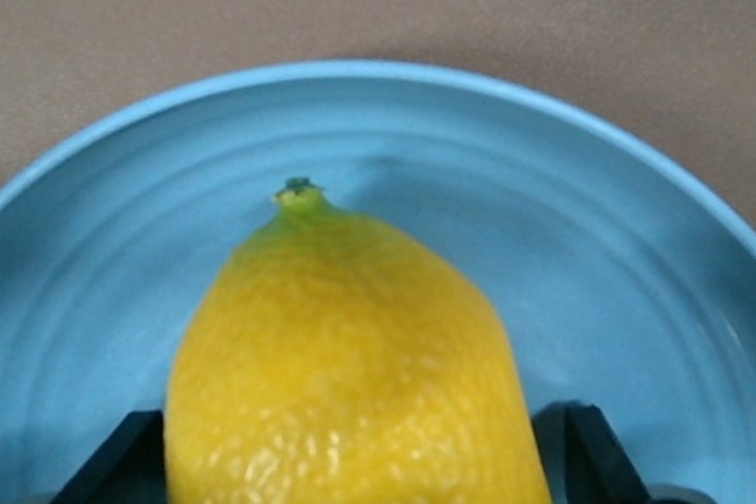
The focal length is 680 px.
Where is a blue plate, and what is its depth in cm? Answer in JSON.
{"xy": [646, 307], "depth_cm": 13.3}
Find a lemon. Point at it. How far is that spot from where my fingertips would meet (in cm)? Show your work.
Where the fingertips would meet: pixel (367, 417), depth ≈ 16.4 cm
Lemon: pixel (350, 447), depth ≈ 9.2 cm
Forward = object depth - fingertip depth = 9.2 - 16.4 = -7.2 cm
Right of the fingertips ≈ 0.3 cm
Down from the fingertips ≈ -2.2 cm
Straight-line distance = √(forward² + right² + down²) = √((-7.2)² + 0.3² + (-2.2)²) = 7.5 cm
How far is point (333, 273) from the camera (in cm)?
10.5
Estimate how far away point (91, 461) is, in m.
0.125
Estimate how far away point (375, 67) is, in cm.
11.1
